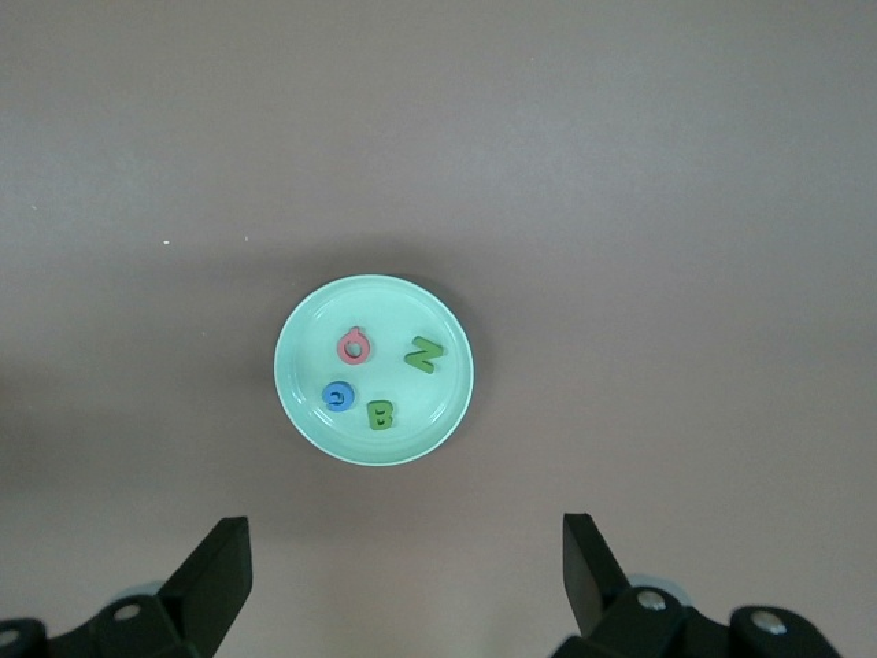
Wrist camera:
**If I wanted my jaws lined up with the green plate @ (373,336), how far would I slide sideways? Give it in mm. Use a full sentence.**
To be in line with the green plate @ (373,336), the fingertips should slide 55 millimetres left.

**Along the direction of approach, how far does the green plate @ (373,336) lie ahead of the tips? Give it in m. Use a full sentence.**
Measured along the approach axis, the fingertips are short of the green plate @ (373,336) by 0.38 metres.

